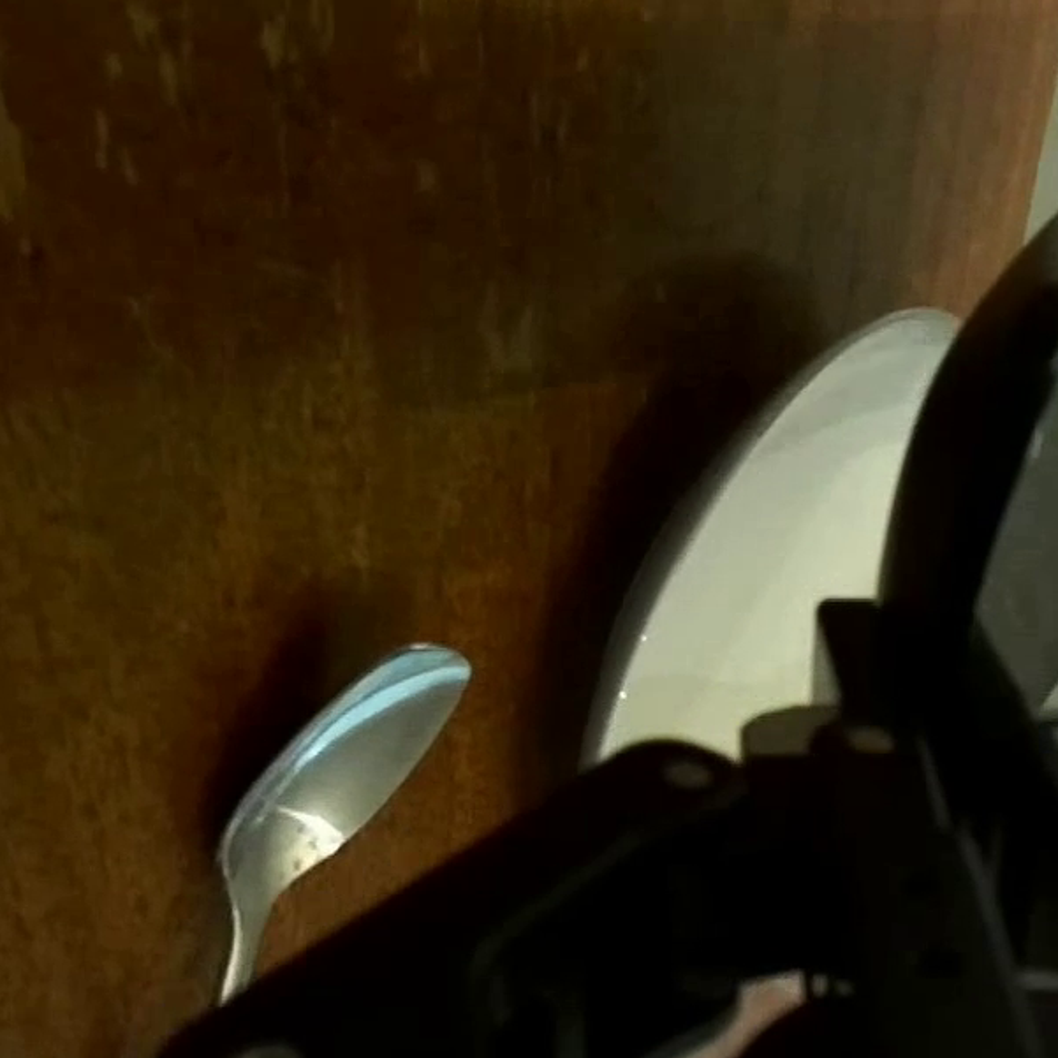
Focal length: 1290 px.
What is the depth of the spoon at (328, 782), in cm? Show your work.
Physical size ≈ 6.5 cm
Edge pixels: (227, 913), (436, 645)
Size in the image = √((436 - 227)² + (913 - 645)²) = 340 px
Depth = focal length · physical size / size in the image = 1290 · 6.5 / 340 = 24.7 cm
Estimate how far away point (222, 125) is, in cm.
19.0
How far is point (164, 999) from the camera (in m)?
0.252
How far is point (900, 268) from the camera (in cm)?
39.9
